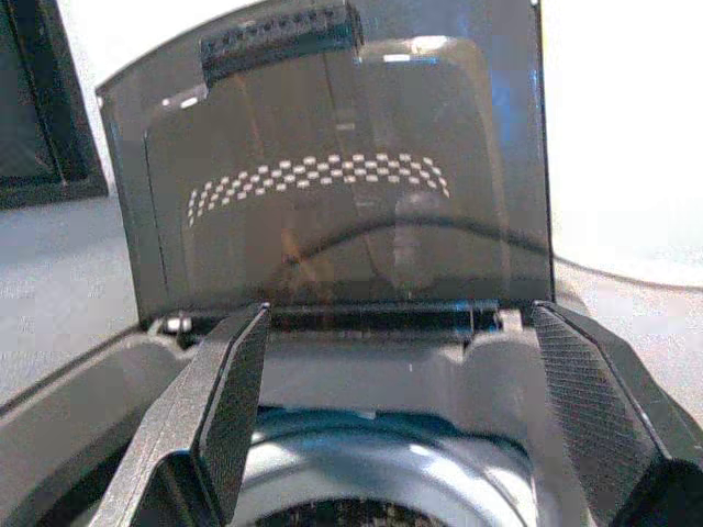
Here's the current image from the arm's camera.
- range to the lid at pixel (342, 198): 40.1 centimeters
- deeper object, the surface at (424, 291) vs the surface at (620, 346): The surface at (424, 291)
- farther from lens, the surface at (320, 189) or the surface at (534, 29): The surface at (320, 189)
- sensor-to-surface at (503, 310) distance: 35.7 centimeters
